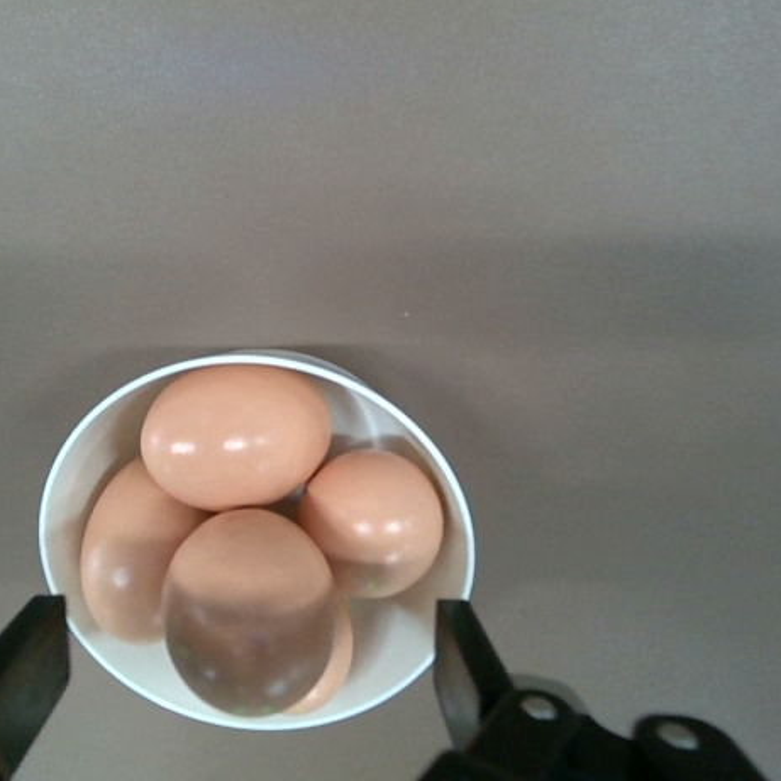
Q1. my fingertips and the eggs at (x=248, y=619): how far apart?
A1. 0.014 meters

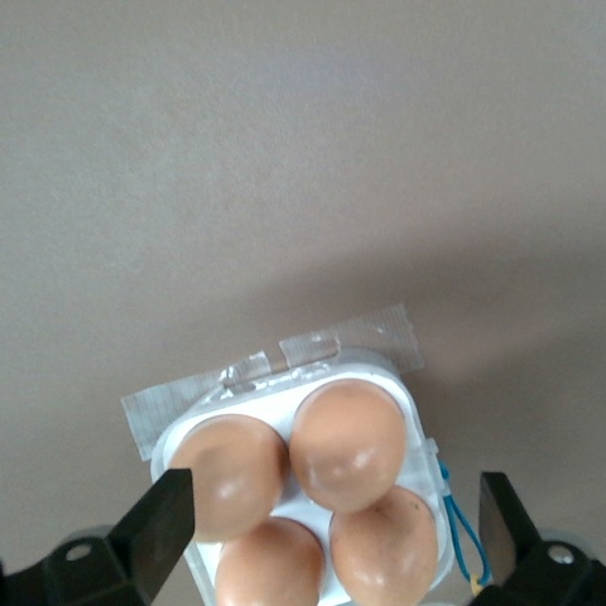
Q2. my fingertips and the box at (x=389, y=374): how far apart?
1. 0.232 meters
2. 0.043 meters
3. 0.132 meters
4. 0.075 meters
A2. 2. 0.043 meters

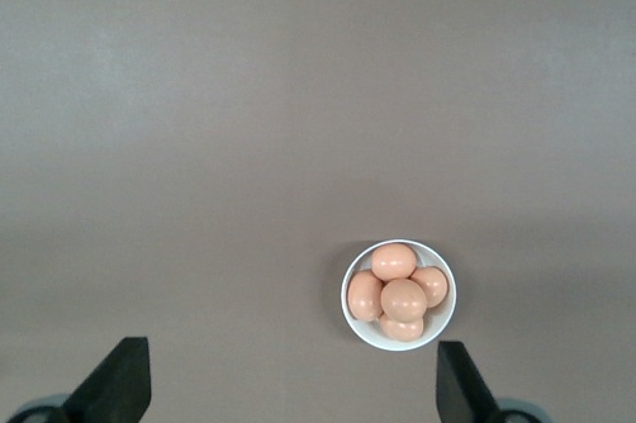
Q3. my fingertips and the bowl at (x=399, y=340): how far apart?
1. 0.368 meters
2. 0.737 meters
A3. 1. 0.368 meters

